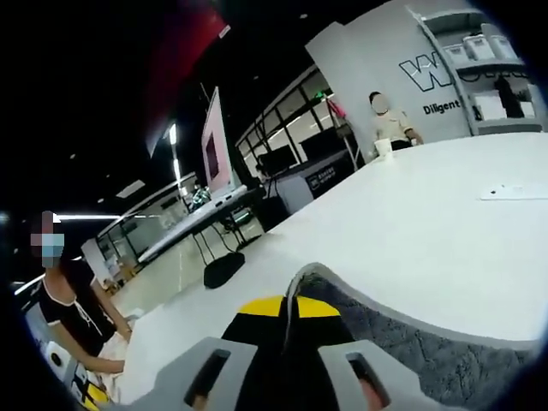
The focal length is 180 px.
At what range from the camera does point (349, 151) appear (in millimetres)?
2325

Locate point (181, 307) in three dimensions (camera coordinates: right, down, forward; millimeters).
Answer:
(-192, 176, 267)

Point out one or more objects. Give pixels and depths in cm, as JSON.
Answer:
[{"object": "person", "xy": [390, 124], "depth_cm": 154.2}]

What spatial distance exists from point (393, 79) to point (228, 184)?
249.2 centimetres

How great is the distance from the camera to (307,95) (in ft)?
10.426

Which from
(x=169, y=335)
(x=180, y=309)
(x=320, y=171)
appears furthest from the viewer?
(x=320, y=171)

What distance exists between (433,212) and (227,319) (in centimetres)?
32.1

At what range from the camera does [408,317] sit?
98mm

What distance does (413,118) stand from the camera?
162.2 cm

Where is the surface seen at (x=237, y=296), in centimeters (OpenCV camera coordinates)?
(-6.9, 12.3, 24.3)

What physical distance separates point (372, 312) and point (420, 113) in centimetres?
252.0

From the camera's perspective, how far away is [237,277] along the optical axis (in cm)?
30.0

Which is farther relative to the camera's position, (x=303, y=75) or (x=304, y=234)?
(x=303, y=75)

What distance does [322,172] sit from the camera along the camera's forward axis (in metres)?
2.142

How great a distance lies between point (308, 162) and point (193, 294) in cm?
263.0

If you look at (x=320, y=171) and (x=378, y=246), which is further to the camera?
(x=320, y=171)

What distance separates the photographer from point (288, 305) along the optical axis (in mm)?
99

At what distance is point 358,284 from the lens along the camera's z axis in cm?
16.6
